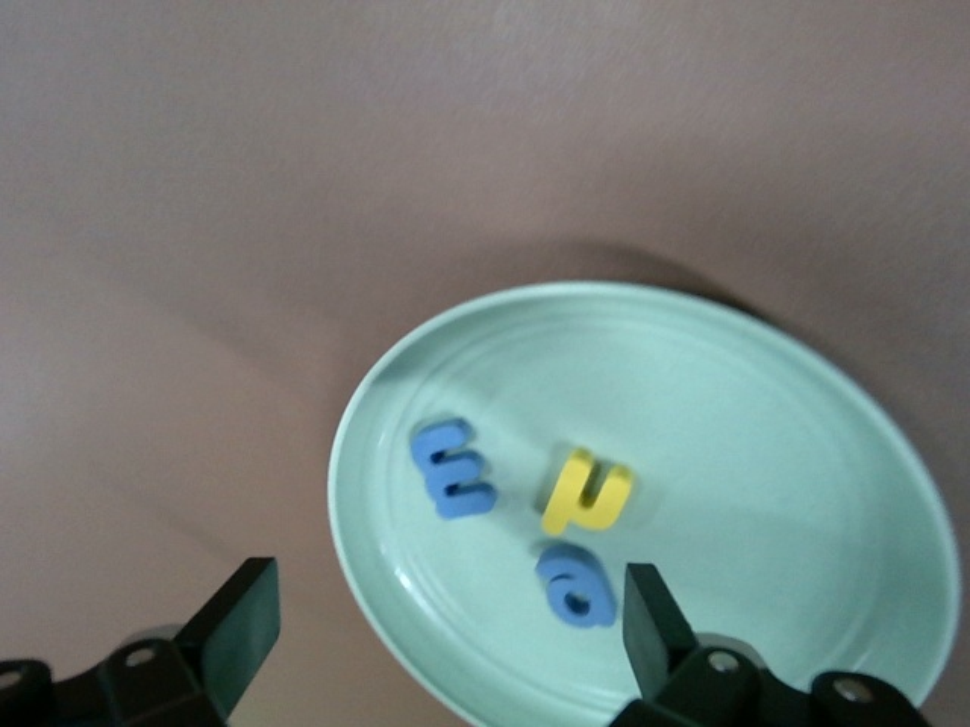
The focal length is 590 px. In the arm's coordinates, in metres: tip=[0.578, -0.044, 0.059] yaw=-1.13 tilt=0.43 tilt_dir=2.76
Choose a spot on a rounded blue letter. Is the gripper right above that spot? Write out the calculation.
Rounded blue letter: pixel (578, 583)
Where the gripper would land: (513, 480)
Error right in the image: about 0.027 m
Error up in the image: about -0.035 m
Image right, in the arm's axes = (cos(yaw), sin(yaw)) = (cos(-1.13), sin(-1.13)) = (0.427, -0.904)
Image up, in the arm's axes = (-sin(yaw), cos(yaw)) = (0.904, 0.427)
Move = error right * image right + error up * image up = 0.027 * (0.427, -0.904) + (-0.035) * (0.904, 0.427) = (-0.020, -0.039) m
Goal = tip + move = (0.578, -0.044) + (-0.020, -0.039) = (0.558, -0.083) m
Distance to move = sqrt((-0.020)^2 + (-0.039)^2) = 0.044 m
Lined up (within 0.02 m)? 0.044 >= 0.02, so no
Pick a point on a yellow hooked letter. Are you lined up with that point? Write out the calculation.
Yellow hooked letter: pixel (569, 492)
Where the gripper would land: (513, 480)
Error right in the image: about 0.022 m
Error up in the image: about 0.005 m (as if seen from straight overhead; perspective puts the point's pixel below the landing spot)
Image right, in the arm's axes = (cos(yaw), sin(yaw)) = (cos(-1.13), sin(-1.13)) = (0.427, -0.904)
Image up, in the arm's axes = (-sin(yaw), cos(yaw)) = (0.904, 0.427)
Move = error right * image right + error up * image up = 0.022 * (0.427, -0.904) + 0.005 * (0.904, 0.427) = (0.014, -0.018) m
Goal = tip + move = (0.578, -0.044) + (0.014, -0.018) = (0.592, -0.062) m
Distance to move = sqrt(0.014^2 + (-0.018)^2) = 0.023 m
Lined up (within 0.02 m)? 0.023 >= 0.02, so no
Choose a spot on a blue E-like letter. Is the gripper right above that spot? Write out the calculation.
Blue E-like letter: pixel (452, 468)
Where the gripper would land: (513, 480)
Error right in the image: about -0.022 m
Error up in the image: about 0.006 m
Image right, in the arm's axes = (cos(yaw), sin(yaw)) = (cos(-1.13), sin(-1.13)) = (0.427, -0.904)
Image up, in the arm's axes = (-sin(yaw), cos(yaw)) = (0.904, 0.427)
Move = error right * image right + error up * image up = -0.022 * (0.427, -0.904) + 0.006 * (0.904, 0.427) = (-0.004, 0.022) m
Goal = tip + move = (0.578, -0.044) + (-0.004, 0.022) = (0.574, -0.022) m
Distance to move = sqrt((-0.004)^2 + 0.022^2) = 0.022 m
Lined up (within 0.02 m)? 0.022 >= 0.02, so no
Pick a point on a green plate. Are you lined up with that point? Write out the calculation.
Green plate: pixel (760, 393)
Where the gripper would land: (513, 480)
Error right in the image: about 0.077 m
Error up in the image: about 0.046 m
Image right, in the arm's axes = (cos(yaw), sin(yaw)) = (cos(-1.13), sin(-1.13)) = (0.427, -0.904)
Image up, in the arm's axes = (-sin(yaw), cos(yaw)) = (0.904, 0.427)
Move = error right * image right + error up * image up = 0.077 * (0.427, -0.904) + 0.046 * (0.904, 0.427) = (0.074, -0.050) m
Goal = tip + move = (0.578, -0.044) + (0.074, -0.050) = (0.652, -0.094) m
Distance to move = sqrt(0.074^2 + (-0.050)^2) = 0.089 m
Lined up (within 0.02 m)? 0.089 >= 0.02, so no
